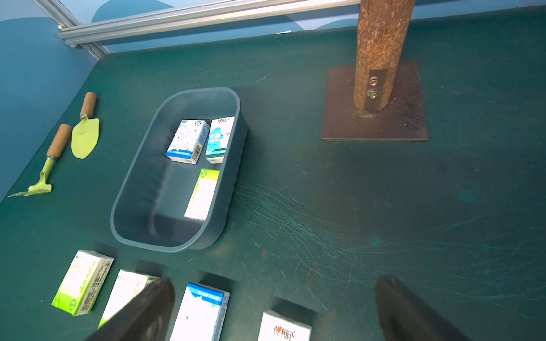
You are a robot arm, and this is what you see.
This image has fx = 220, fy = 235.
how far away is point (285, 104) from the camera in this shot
I'd estimate 40.2 centimeters.
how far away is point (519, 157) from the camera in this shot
I'd estimate 27.1 centimeters.
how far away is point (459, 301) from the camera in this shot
I'd estimate 22.9 centimeters.
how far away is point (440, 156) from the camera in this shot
I'd estimate 29.5 centimeters.
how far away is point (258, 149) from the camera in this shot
I'd estimate 37.4 centimeters.
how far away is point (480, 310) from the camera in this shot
I'd estimate 22.3 centimeters.
